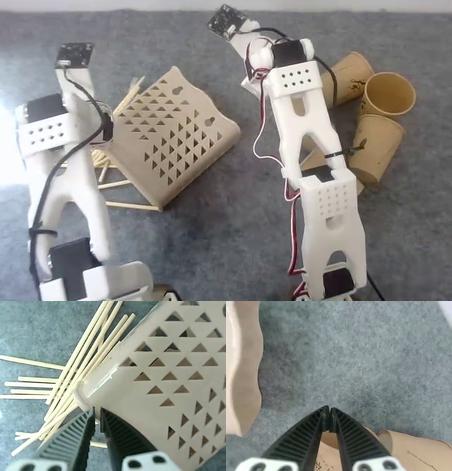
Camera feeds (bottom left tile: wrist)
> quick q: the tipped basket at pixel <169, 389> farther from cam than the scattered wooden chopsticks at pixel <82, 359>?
no
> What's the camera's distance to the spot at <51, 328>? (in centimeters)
19.4 cm
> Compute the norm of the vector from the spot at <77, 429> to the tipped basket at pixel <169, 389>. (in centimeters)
8.1 cm
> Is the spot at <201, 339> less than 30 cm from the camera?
yes
